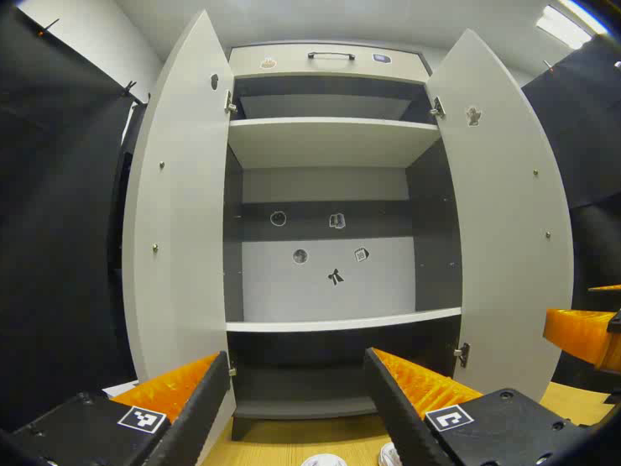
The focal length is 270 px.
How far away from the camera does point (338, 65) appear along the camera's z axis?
53.0 cm

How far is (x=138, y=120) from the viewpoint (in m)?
0.91

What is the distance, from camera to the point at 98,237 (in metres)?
0.71

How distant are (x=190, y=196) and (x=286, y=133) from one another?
0.981ft

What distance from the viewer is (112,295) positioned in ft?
2.38

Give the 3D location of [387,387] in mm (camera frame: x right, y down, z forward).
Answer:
(37, 82, 103)

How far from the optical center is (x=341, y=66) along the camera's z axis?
52.9cm

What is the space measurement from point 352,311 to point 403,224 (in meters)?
0.31

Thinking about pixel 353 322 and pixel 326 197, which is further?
pixel 326 197

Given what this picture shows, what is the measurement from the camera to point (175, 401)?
83 millimetres

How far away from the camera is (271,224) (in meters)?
0.70

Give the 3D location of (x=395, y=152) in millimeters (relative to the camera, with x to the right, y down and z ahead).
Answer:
(215, -230, 624)

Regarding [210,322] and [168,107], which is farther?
[210,322]

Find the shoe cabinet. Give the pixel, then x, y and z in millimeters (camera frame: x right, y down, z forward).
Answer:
[330, 143], at (46, -232, 579)

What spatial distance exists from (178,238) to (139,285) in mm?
96

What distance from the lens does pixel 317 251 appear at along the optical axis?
697mm

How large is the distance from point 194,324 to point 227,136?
42.6 centimetres

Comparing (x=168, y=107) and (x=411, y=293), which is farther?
(x=411, y=293)
